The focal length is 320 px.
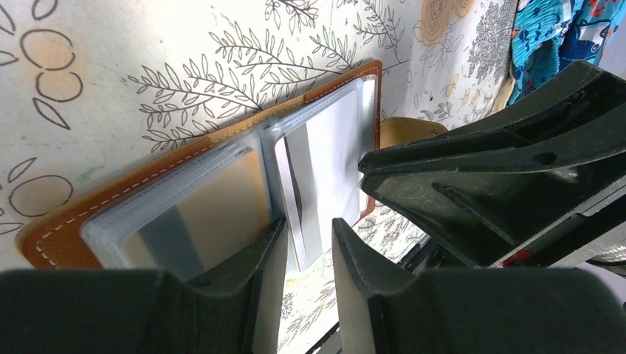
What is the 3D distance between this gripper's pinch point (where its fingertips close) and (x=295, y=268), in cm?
3.9

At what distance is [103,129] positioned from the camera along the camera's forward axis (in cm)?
8.7

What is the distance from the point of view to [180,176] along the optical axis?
104 millimetres

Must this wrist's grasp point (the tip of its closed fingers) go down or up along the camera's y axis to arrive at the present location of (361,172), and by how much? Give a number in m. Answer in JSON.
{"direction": "up", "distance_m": 0.023}

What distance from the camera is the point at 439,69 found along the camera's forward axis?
22.7 centimetres

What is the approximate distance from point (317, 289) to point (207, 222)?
12.6 centimetres

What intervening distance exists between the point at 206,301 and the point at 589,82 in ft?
0.607

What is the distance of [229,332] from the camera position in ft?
0.176

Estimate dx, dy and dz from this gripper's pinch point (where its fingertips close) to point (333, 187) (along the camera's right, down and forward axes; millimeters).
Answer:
(12, -15, 18)

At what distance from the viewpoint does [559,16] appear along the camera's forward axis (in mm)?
311

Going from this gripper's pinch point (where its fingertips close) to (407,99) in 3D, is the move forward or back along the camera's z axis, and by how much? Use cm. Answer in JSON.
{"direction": "forward", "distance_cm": 5.9}

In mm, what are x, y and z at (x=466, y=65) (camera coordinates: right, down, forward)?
(125, -95, 261)

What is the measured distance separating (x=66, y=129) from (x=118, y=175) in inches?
0.73

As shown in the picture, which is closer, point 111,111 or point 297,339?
point 111,111

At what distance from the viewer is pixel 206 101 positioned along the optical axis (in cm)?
10.6

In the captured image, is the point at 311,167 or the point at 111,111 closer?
the point at 111,111

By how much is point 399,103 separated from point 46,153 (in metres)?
0.180

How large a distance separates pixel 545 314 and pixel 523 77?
0.449 metres

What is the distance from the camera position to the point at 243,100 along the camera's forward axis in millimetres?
116

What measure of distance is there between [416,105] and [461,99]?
0.289 feet

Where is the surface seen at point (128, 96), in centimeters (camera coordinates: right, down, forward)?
(-5.2, -2.3, 8.8)

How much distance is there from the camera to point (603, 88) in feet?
0.477

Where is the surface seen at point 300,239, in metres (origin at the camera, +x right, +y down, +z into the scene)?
(-0.007, 0.030, 0.160)

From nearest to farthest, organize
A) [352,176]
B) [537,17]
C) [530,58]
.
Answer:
[352,176] < [537,17] < [530,58]

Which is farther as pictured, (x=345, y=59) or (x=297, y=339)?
(x=297, y=339)

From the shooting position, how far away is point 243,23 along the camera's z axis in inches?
4.12

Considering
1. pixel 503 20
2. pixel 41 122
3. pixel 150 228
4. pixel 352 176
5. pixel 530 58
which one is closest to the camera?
pixel 41 122
